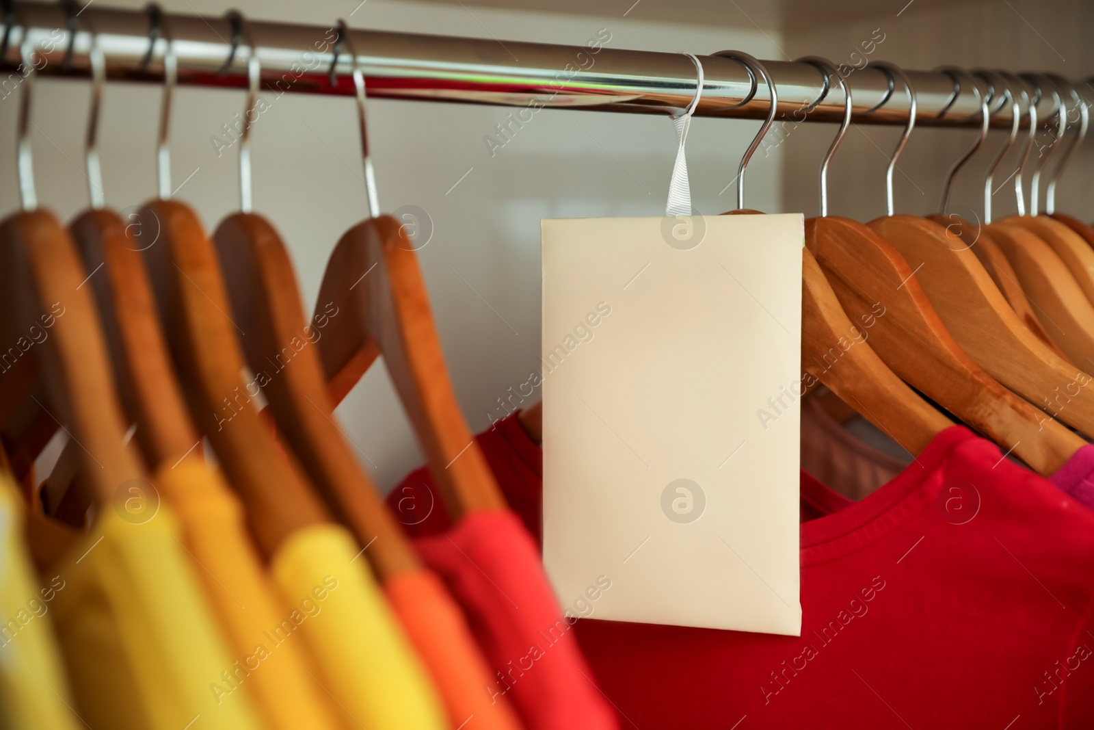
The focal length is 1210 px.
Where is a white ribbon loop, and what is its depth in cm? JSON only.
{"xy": [681, 165], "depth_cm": 48.7}
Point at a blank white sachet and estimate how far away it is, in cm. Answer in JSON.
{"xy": [673, 418], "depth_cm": 46.6}
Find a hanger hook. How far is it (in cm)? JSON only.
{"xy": [251, 104], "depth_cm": 40.5}
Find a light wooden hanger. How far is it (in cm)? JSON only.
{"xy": [297, 362], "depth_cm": 36.6}
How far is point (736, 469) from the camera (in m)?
0.463
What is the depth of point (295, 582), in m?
0.329
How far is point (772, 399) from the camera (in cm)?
45.4
